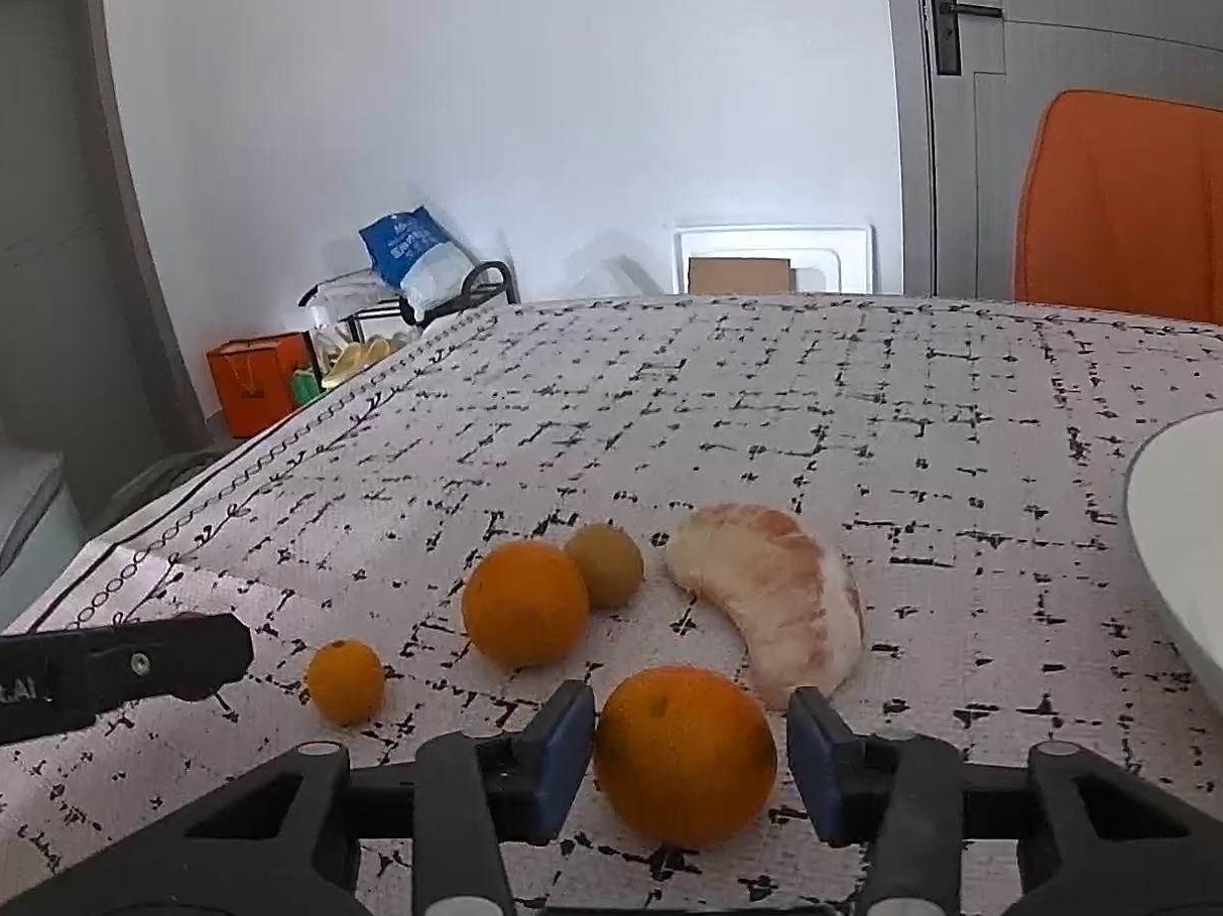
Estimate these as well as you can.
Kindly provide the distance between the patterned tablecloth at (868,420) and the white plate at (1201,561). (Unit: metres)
0.162 m

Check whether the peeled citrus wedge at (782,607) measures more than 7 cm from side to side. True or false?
false

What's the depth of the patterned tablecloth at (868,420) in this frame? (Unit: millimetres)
325 mm

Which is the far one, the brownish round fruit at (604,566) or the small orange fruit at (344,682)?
the brownish round fruit

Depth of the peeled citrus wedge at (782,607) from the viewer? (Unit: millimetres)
212 mm

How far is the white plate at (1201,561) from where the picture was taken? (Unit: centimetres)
19.9 cm

